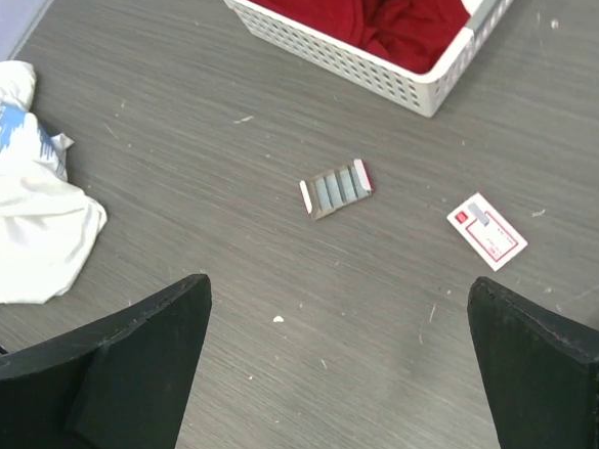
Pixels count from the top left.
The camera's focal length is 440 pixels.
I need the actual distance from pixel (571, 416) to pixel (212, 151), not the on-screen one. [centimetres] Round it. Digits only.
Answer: 50
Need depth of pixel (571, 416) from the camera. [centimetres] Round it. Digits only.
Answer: 8
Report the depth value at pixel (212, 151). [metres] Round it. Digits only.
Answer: 0.54
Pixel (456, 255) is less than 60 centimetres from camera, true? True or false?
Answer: true
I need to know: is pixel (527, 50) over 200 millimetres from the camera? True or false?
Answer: true
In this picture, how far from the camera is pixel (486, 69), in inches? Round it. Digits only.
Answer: 18
